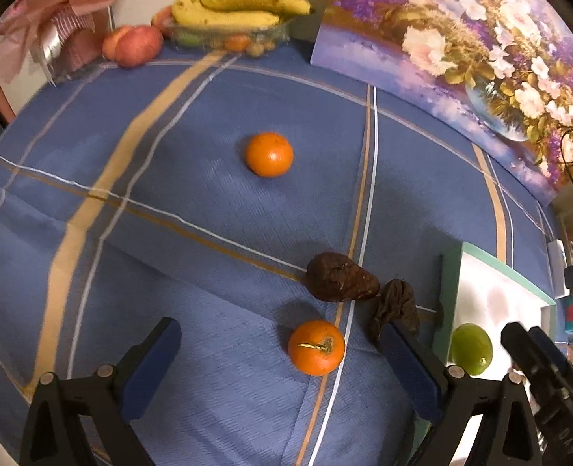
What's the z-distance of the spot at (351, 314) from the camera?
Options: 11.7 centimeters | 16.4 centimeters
16.4 centimeters
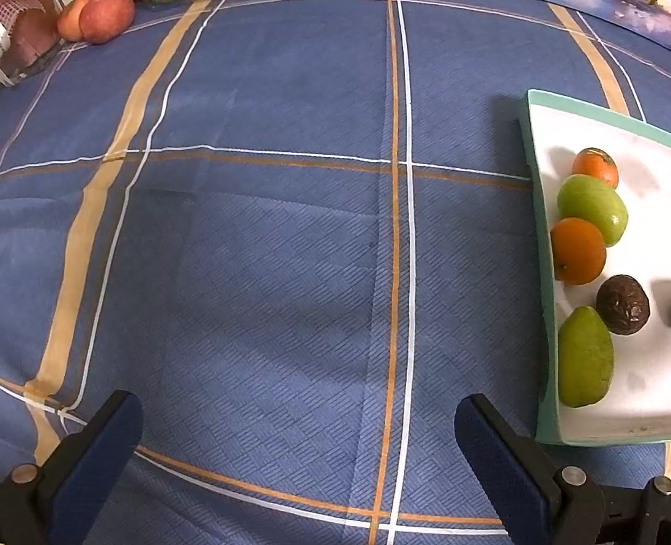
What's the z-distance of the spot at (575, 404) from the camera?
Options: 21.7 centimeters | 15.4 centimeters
15.4 centimeters
